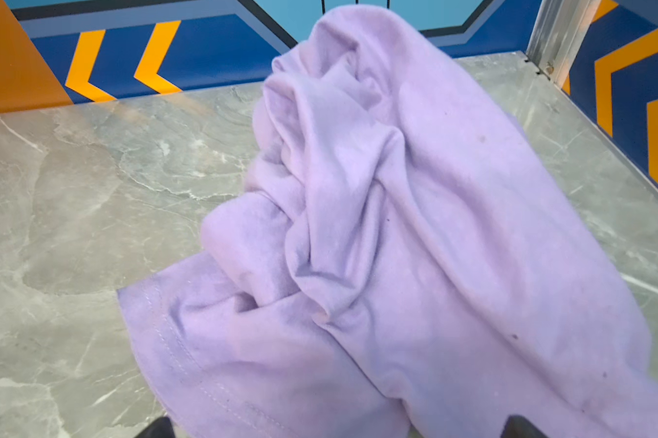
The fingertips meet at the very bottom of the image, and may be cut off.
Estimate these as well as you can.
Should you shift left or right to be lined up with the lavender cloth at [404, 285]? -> Right
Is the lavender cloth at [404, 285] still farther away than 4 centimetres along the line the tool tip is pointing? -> Yes
